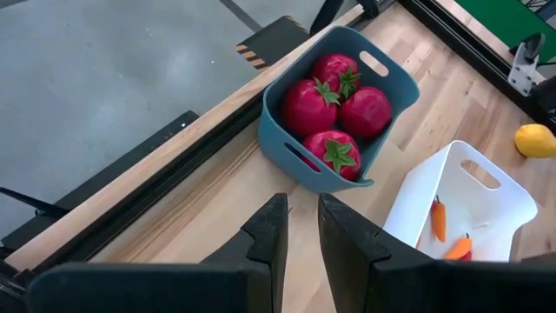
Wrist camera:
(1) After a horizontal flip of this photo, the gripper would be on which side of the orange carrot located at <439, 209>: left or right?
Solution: right
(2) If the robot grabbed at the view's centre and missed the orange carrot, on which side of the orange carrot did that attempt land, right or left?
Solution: left
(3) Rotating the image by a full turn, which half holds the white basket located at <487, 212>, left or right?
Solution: right
